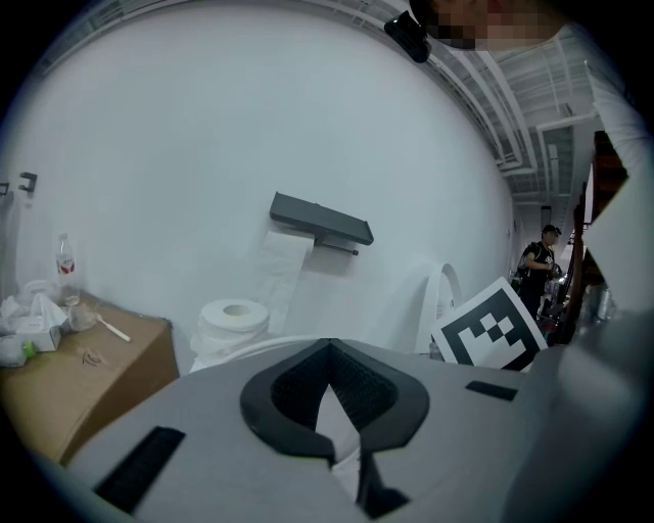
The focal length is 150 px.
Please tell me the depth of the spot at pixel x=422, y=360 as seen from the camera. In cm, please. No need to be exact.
That's 7 cm.
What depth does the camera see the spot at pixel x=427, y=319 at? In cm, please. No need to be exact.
It's 48 cm away.
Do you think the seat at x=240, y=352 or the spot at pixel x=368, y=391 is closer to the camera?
the spot at pixel x=368, y=391
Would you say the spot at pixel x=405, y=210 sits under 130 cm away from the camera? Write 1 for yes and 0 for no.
1
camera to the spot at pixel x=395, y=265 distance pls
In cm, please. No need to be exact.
Maybe 58 cm.
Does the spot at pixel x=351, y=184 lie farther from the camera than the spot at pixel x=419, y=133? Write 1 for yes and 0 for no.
0
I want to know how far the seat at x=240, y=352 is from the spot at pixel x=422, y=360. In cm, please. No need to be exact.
It comes to 19 cm.
